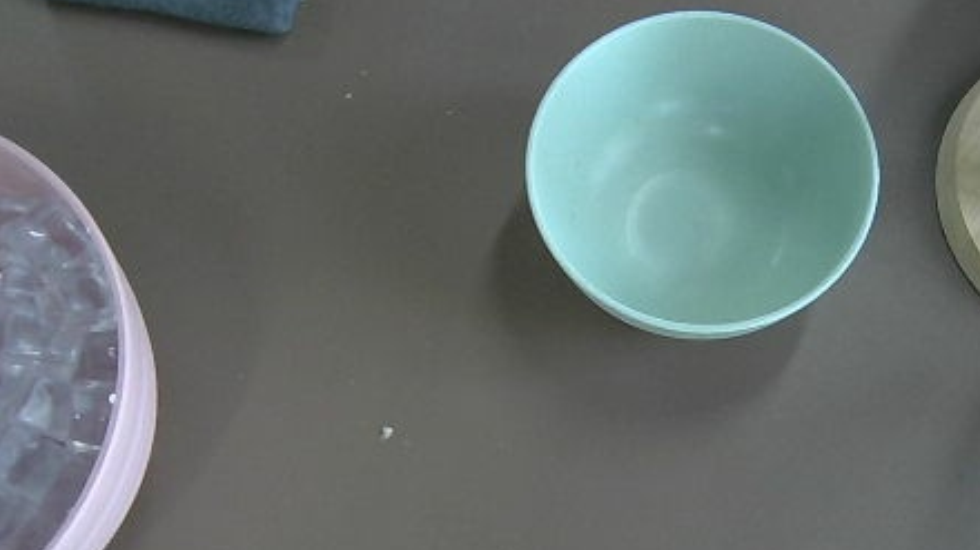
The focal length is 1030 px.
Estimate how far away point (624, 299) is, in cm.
41.5
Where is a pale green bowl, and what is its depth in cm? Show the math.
Position in the image: (704, 170)
Edge pixels: (628, 24), (775, 319)
Size in the image = √((775 − 628)² + (319 − 24)²) = 330 px
Actual size ≈ 13.1 cm
Distance from the camera = focal length × actual size ÷ size in the image = 1030 × 13.1 ÷ 330 = 40.9 cm
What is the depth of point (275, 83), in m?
0.465
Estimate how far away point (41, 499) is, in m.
0.353
